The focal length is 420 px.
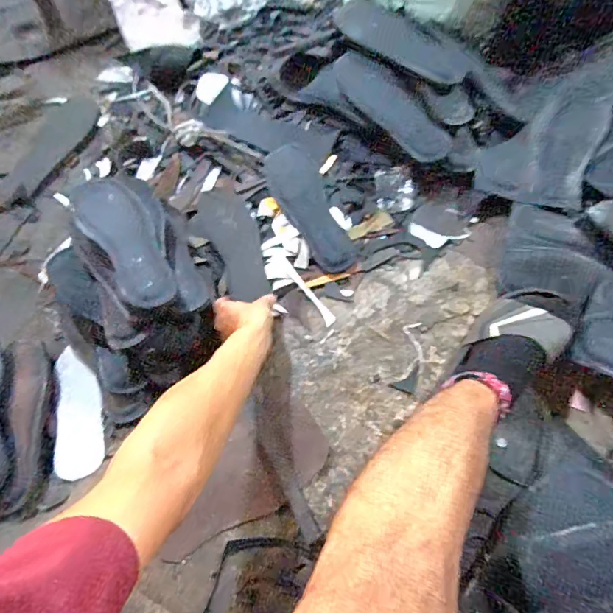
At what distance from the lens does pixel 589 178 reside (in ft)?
2.153

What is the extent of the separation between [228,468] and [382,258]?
400 millimetres

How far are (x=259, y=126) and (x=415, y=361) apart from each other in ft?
1.690

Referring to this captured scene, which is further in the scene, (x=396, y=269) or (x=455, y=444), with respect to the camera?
(x=396, y=269)

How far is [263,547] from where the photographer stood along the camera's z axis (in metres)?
0.508

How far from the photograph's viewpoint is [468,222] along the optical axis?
691 mm

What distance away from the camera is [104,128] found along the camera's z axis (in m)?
0.820

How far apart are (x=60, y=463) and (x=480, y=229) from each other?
718 mm

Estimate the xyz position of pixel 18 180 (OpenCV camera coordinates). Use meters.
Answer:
(-0.527, -0.231, 0.767)

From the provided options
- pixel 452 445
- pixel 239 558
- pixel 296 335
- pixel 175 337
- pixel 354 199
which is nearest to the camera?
pixel 452 445

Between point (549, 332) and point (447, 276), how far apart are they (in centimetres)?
16.0

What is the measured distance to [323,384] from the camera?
0.594 metres

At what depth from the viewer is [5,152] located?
0.796m

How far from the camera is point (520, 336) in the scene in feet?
1.772

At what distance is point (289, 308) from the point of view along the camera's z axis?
68.0 centimetres

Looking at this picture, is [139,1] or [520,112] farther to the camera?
[139,1]

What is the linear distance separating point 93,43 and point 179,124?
36.0 centimetres

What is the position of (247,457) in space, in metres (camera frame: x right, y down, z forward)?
(-0.077, 0.200, 0.555)

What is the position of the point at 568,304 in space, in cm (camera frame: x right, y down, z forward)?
(37.2, -0.3, 59.7)

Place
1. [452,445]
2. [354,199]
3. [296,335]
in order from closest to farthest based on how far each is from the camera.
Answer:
[452,445] < [296,335] < [354,199]

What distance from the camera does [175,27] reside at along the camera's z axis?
910mm

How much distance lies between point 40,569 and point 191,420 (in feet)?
0.552

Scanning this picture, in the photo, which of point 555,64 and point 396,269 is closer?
point 396,269
